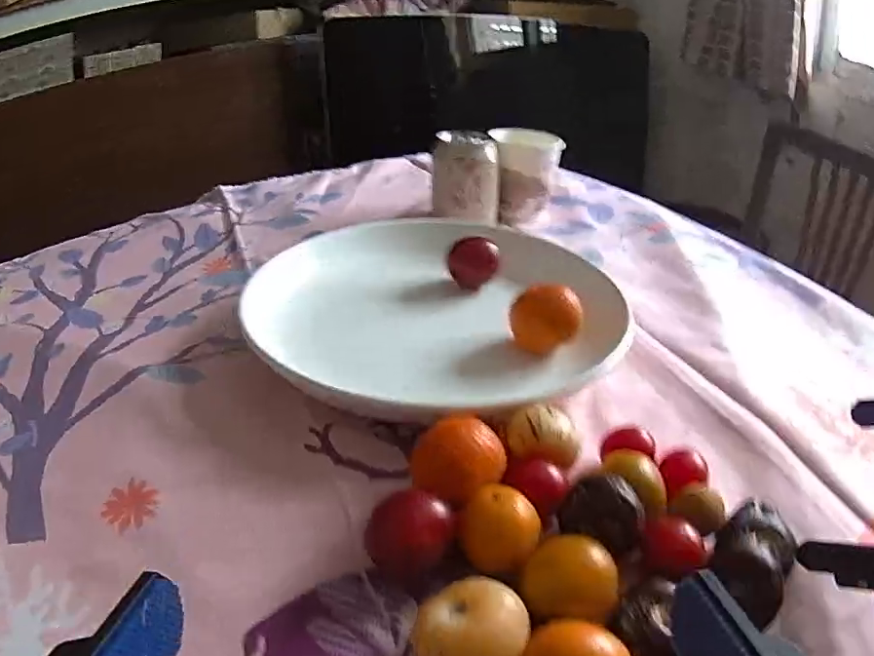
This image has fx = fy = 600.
Destination is the white plate at (x=361, y=313). Moving the red fruit at (x=409, y=533) there: closer to the camera or farther from the camera?
(a) farther
(b) closer
(a)
So the gripper opens to 2 cm. Is the red fruit at (x=409, y=533) narrow enough for it?
(a) Yes
(b) No
(b)
Compared to the white plate at (x=361, y=313), is the red fruit at (x=409, y=533) down or up on screen?
(a) up
(b) down
(b)
